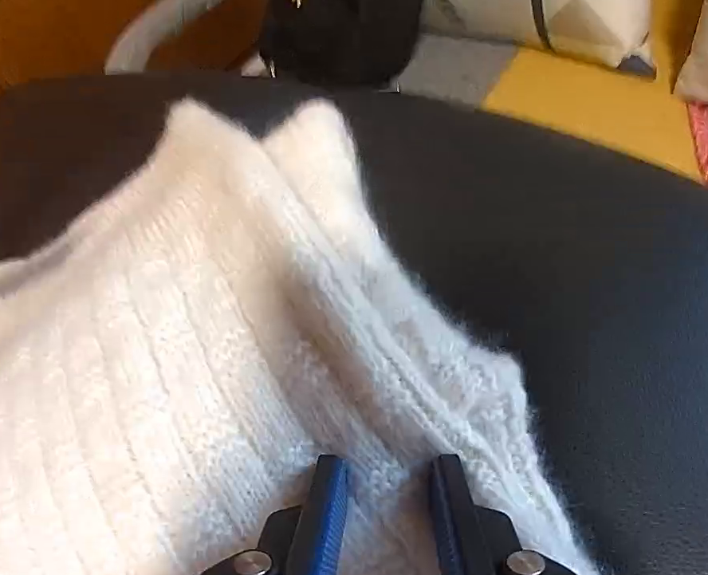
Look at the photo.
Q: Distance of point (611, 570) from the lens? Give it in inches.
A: 4.0 in.
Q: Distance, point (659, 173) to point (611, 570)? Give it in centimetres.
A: 14.8 cm.
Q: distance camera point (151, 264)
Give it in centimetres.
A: 16.5 cm.
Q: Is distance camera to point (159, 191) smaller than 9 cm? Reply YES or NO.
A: NO.
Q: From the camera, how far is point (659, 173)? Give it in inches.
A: 6.5 in.
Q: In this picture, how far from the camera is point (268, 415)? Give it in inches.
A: 4.8 in.
